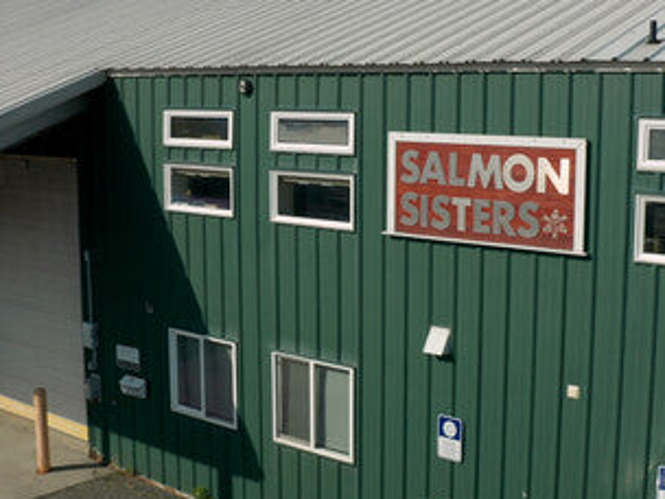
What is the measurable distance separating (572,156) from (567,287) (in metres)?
1.22

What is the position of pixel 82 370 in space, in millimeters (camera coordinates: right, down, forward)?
(-3714, 1798, 14125)

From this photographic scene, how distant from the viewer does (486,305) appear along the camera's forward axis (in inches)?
367

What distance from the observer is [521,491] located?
9291 mm

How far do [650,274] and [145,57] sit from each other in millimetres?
7243

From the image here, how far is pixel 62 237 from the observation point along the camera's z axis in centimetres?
1392

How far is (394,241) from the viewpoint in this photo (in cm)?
986

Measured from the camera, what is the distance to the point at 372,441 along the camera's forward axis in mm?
10369

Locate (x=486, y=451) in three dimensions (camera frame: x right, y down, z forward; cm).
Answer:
(154, 202, 950)

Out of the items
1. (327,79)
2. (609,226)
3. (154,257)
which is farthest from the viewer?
(154,257)

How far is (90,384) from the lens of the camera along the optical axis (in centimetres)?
1332

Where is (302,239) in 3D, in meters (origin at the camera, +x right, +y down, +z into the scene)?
(-0.33, -0.11, 10.60)

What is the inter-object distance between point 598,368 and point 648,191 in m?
1.71

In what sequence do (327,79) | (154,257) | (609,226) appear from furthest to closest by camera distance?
1. (154,257)
2. (327,79)
3. (609,226)

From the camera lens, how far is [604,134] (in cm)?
830

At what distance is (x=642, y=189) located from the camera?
8165 millimetres

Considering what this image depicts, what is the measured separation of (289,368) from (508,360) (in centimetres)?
290

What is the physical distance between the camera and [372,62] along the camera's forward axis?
9.65 meters

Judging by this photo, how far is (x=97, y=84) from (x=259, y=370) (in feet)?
14.2

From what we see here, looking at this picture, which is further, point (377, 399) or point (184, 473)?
point (184, 473)

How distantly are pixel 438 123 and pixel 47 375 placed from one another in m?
8.34

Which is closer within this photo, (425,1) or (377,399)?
(377,399)
